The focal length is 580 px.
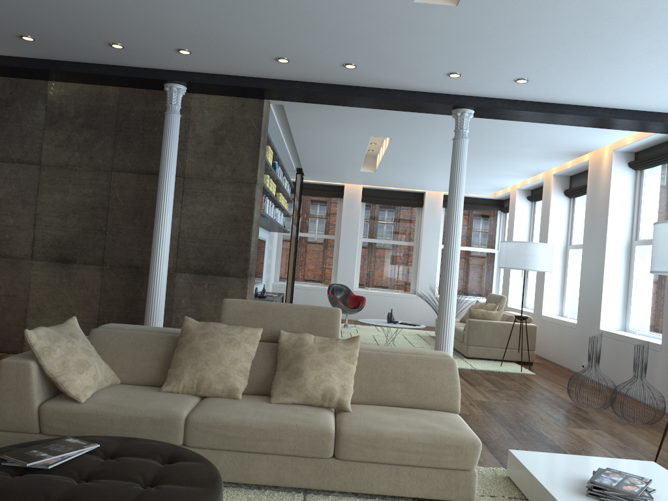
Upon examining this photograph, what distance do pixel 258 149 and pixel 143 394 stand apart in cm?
340

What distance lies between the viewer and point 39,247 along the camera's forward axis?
609 centimetres

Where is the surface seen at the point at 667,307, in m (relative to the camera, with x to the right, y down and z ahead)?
(3.47, 0.59, 6.02)

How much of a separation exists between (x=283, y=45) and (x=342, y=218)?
8.19m

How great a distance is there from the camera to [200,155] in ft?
20.1

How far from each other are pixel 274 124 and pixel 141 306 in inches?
119

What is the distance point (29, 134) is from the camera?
20.1ft

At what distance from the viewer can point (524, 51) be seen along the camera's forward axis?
4.49 meters

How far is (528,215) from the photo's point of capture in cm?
1140

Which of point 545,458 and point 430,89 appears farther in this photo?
point 430,89

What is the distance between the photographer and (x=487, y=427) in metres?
4.74

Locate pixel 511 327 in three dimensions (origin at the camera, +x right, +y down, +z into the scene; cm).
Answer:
(257, 112, 837)

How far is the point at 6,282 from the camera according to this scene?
20.0ft

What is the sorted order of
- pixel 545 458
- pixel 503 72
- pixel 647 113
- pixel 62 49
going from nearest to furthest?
pixel 545 458
pixel 503 72
pixel 62 49
pixel 647 113

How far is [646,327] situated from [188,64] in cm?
600

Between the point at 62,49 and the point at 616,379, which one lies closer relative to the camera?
the point at 62,49

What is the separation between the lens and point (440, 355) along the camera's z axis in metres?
3.81

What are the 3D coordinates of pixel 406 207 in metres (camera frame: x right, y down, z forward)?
(1.67, -0.98, 13.30)

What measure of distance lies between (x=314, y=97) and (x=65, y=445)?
169 inches

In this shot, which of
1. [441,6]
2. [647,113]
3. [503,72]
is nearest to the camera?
[441,6]

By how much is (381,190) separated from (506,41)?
8.86 meters

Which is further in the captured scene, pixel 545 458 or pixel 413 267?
pixel 413 267

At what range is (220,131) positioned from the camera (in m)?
6.13
